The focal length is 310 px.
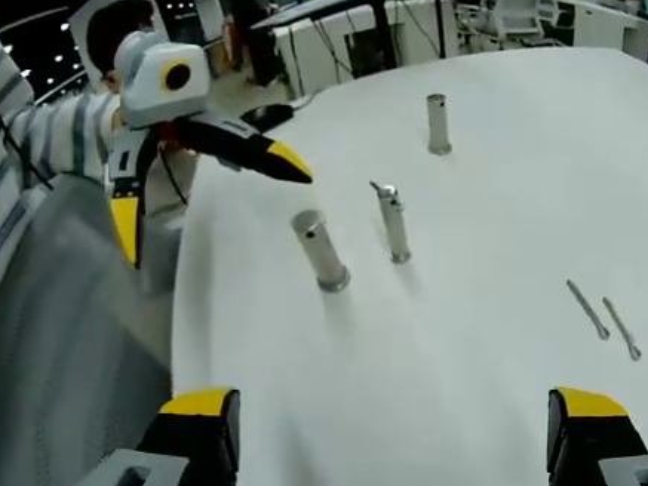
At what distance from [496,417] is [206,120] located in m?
0.310

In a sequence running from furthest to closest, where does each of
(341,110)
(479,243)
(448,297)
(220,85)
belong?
(220,85) > (341,110) > (479,243) > (448,297)

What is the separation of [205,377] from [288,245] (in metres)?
0.136

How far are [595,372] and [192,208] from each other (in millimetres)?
451

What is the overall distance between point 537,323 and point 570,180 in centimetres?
17.0

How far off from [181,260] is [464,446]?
316 millimetres

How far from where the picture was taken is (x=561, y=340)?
15.0 centimetres

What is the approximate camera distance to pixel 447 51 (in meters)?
1.717

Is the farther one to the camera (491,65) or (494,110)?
(491,65)

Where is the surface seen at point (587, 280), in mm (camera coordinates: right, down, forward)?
(188, 26, 167)

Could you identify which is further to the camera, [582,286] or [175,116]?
[175,116]

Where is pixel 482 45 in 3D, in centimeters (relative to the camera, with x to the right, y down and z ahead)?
(127.1, -175.4, 207.9)

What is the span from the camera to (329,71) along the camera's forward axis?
6.133 feet

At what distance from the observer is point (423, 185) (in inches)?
11.22

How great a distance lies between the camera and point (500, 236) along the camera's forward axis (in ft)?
0.720

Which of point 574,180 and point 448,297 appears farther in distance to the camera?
point 574,180

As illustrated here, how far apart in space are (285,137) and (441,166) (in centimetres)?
24.4

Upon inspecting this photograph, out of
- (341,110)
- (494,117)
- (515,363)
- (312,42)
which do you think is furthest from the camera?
(312,42)

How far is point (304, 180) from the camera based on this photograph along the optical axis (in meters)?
0.259

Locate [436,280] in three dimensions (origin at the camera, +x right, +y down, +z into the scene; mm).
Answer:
(80, 27, 213)

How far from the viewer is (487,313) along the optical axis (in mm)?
183

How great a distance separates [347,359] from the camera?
0.639 ft

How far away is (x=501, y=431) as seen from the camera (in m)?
0.131
